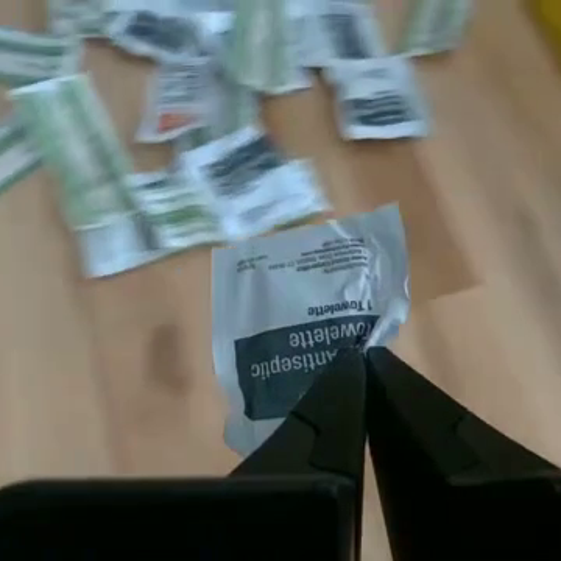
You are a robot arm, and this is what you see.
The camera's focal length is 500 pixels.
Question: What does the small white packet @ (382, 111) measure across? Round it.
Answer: Roughly 5 cm.

